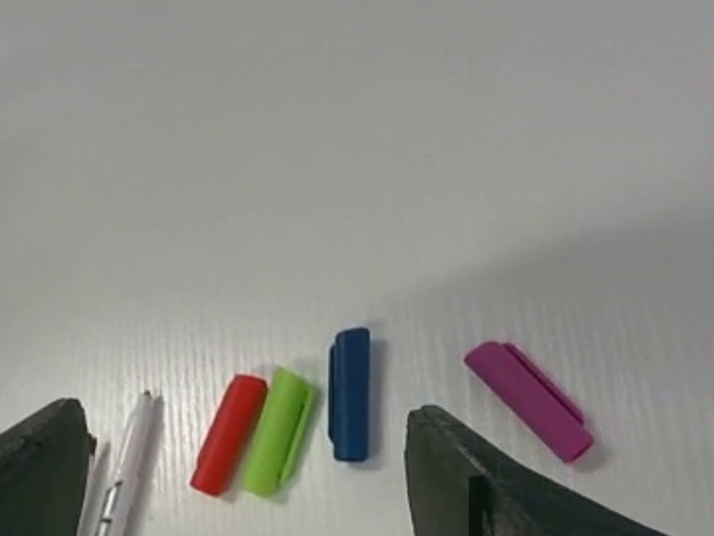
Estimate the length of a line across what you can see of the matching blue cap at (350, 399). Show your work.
True span ≈ 4.2 cm
Endpoints: (350, 329), (350, 461)
Span in the image = 461 − 329 = 132 px
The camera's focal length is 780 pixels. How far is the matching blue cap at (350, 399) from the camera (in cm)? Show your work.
Depth = focal length × true span ÷ span in the image = 780 × 4.2 ÷ 132 = 24.8 cm
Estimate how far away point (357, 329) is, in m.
0.249
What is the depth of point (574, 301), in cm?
23.3
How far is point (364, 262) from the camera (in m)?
0.265
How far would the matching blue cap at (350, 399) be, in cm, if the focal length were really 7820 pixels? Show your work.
Depth = focal length × true span ÷ span in the image = 7820 × 4.2 ÷ 132 = 248.8 cm
